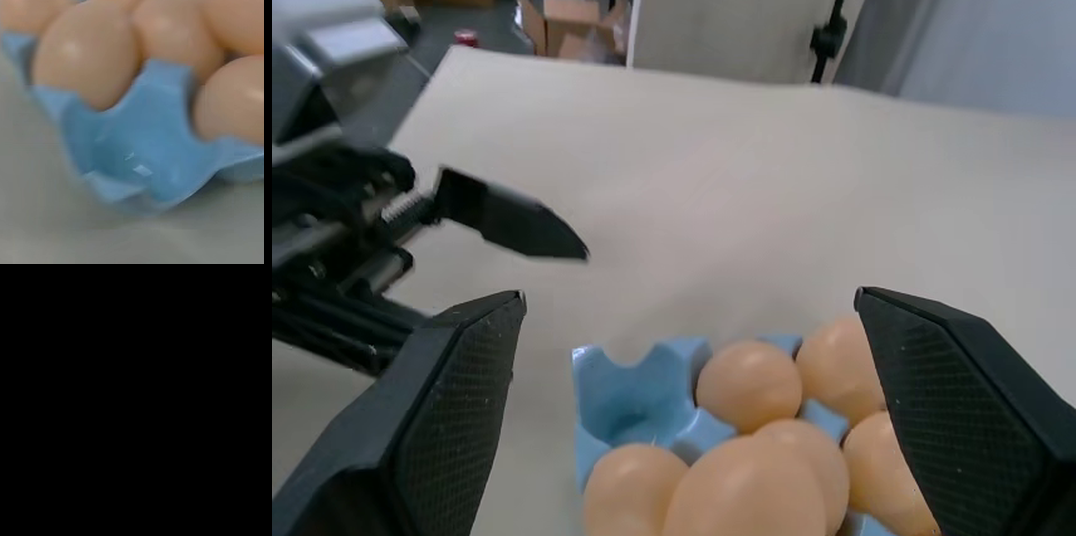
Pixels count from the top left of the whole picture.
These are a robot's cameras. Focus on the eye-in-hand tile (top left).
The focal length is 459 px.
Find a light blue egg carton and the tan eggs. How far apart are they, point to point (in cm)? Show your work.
Light blue egg carton: pixel (134, 143), depth ≈ 16.3 cm
Tan eggs: pixel (88, 51), depth ≈ 17.0 cm
Gap in the image plane ≈ 3.8 cm
Depth gap = 17.0 - 16.3 = 0.7 cm
Straight-line distance = sqrt(gap in the image plane^2 + depth gap^2) = sqrt(3.8^2 + 0.7^2) = 3.9 cm
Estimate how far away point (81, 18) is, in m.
0.178
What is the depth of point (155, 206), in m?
0.156
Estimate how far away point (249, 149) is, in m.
0.149
